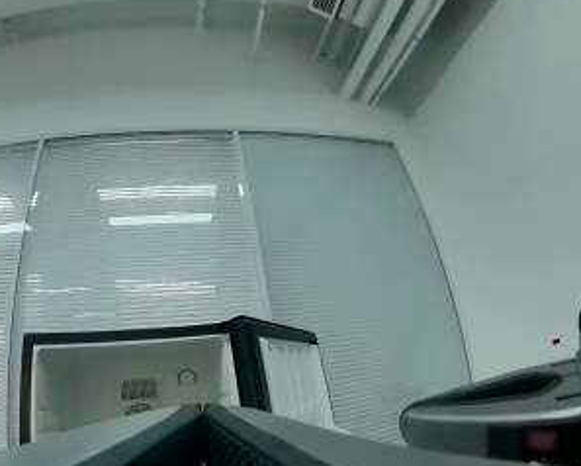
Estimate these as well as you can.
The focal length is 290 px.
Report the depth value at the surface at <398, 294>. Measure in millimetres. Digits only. 1539
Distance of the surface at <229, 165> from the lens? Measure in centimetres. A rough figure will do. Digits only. 154
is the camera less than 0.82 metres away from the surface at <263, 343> yep
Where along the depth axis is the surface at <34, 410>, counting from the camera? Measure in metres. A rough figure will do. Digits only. 0.33
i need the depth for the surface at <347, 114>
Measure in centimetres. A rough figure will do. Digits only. 203
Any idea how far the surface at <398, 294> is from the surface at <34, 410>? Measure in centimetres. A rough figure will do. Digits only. 156
